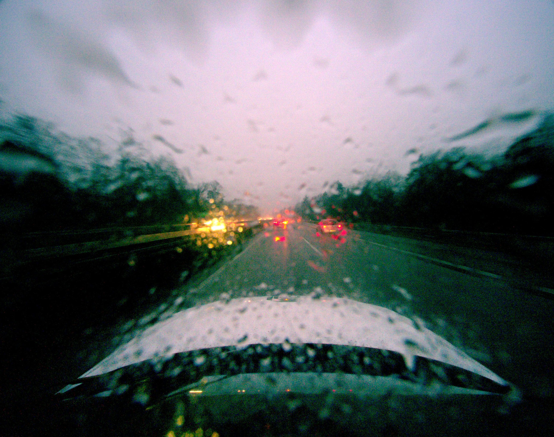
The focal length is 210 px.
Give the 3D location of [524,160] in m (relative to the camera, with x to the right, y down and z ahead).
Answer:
(33.02, -7.63, 28.09)

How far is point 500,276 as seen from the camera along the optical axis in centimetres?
514

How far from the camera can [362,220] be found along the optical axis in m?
23.9

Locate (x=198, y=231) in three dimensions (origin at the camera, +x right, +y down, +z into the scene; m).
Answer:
(-3.96, 0.67, 9.97)

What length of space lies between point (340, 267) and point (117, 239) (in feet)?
19.6

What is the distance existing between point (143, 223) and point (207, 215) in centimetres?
2045

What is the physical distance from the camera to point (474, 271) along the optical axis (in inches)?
230

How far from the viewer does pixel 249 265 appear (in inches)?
265

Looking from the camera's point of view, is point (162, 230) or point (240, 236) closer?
point (162, 230)

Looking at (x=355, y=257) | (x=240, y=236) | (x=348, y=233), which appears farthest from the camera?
(x=348, y=233)

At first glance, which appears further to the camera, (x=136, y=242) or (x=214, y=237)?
(x=214, y=237)

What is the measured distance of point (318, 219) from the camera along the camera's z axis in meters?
16.4

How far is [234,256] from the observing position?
8492 millimetres

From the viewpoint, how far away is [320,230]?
1631 centimetres

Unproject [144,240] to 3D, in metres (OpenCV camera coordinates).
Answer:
(-3.94, 0.65, 5.99)

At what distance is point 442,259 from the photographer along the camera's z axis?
7.17 meters

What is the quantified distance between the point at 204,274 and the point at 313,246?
631 cm

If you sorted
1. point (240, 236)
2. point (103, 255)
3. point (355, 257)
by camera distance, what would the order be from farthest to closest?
point (240, 236)
point (355, 257)
point (103, 255)

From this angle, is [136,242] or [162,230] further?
[162,230]

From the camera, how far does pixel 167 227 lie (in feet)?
23.5

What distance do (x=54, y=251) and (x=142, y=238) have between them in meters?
2.21

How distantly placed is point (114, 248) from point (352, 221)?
14.6m

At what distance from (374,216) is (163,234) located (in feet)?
66.8
